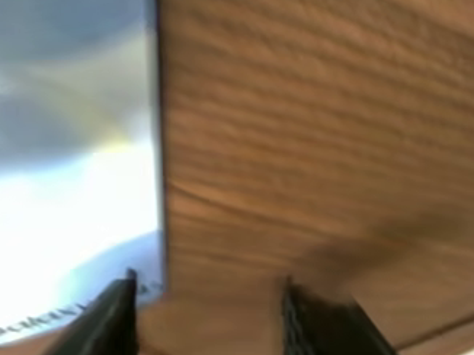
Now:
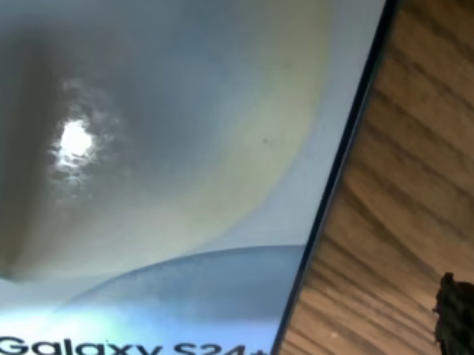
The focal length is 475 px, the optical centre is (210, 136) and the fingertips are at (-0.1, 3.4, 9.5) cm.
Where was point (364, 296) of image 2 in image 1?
[211, 236]
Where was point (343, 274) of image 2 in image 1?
[194, 228]
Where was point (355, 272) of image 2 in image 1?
[200, 226]
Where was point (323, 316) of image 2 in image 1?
[191, 251]
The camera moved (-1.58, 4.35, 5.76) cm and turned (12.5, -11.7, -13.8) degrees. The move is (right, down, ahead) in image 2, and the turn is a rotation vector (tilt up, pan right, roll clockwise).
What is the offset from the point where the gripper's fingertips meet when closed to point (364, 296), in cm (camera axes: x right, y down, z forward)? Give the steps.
In image 1: (211, 236)
Lens distortion: small
With the camera's turn undone = (211, 236) rotated by (-12.5, 11.7, 13.8) degrees = (273, 363)
Shift in x = 273 - 364 = -91 px
Pixels from centre = 273 - 210 = 63 px
Depth = (focal length · move right - pixels from centre · move ahead) / shift = (475 · (-1.58) - 63 · 5.76) / (-91) = (-750.5 - 362.88) / (-91) = -1113.38 / (-91) = 12.2 cm
Right of the camera = (x - centre x) · depth / focal length = (364 - 210) · 12.2 / 475 = 4.0 cm
Down from the camera = (y - centre y) · depth / focal length = (296 - 136) · 12.2 / 475 = 4.1 cm
From the fingertips = (right, down, depth) - fingertips = (4.0, 4.1, 12.2) - (-0.1, 3.4, 9.5) = (4.1, 0.7, 2.7) cm
Between the fingers? no
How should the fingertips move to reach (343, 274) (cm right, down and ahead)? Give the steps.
In image 1: (194, 228)
Lens distortion: small
With the camera's turn undone = (194, 228) rotated by (-12.5, 11.7, 13.8) degrees = (257, 348)
Shift in x = 257 - 343 = -86 px
Pixels from centre = 257 - 210 = 47 px
Depth = (focal length · move right - pixels from centre · move ahead) / shift = (475 · (-1.58) - 47 · 5.76) / (-86) = (-750.5 - 270.72) / (-86) = -1021.22 / (-86) = 11.9 cm
Right of the camera = (x - centre x) · depth / focal length = (343 - 210) · 11.9 / 475 = 3.3 cm
Down from the camera = (y - centre y) · depth / focal length = (274 - 136) · 11.9 / 475 = 3.5 cm
From the fingertips = (right, down, depth) - fingertips = (3.3, 3.5, 11.9) - (-0.1, 3.4, 9.5) = (3.4, 0.1, 2.4) cm
Between the fingers? no
